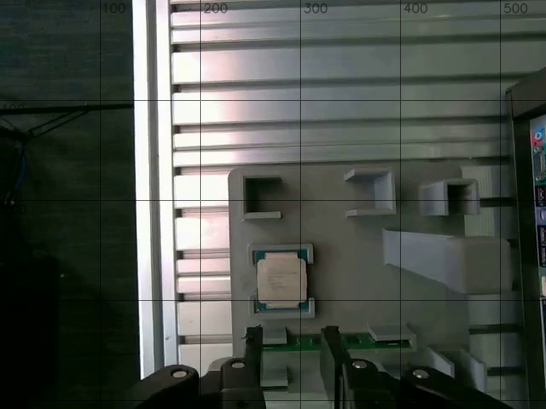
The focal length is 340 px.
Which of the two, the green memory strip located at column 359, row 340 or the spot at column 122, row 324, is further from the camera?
the spot at column 122, row 324

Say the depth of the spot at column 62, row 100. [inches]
47.1 in

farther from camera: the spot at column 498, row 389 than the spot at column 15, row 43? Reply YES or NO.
NO

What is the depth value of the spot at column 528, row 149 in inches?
11.8 in

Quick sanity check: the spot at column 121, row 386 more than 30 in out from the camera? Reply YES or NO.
YES

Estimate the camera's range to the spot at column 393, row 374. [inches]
11.7 in

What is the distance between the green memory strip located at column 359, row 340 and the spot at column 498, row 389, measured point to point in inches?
5.8 in

